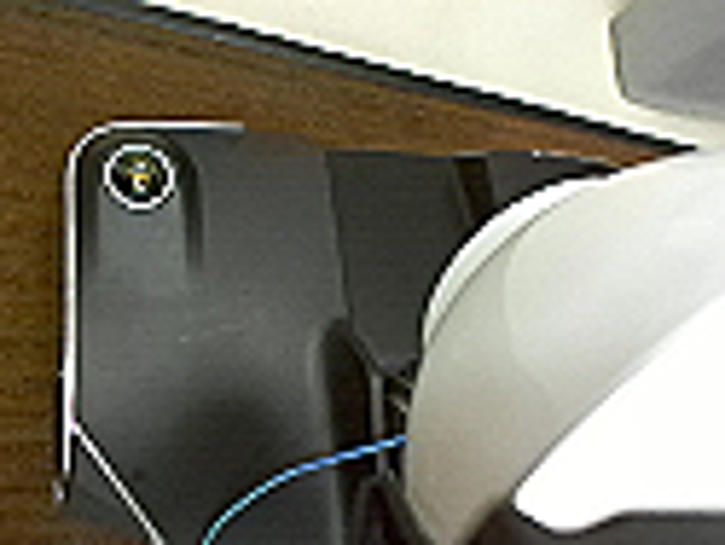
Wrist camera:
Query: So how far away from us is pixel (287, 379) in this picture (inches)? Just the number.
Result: 17.0
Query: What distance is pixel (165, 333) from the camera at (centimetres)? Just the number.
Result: 40.7
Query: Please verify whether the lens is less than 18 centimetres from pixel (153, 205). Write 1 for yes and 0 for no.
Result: 0
